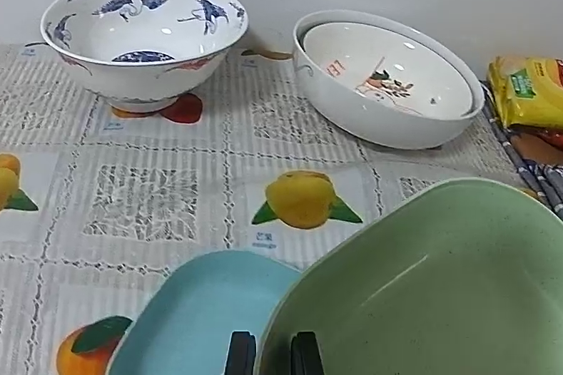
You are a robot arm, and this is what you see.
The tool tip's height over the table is 12.4 cm.
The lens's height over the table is 24.7 cm.
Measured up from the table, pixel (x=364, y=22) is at 5.7 cm.
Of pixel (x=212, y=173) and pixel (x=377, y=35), pixel (x=377, y=35) is higher.
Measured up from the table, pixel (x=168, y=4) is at 5.6 cm.
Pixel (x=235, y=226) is 0.0 cm above the table.
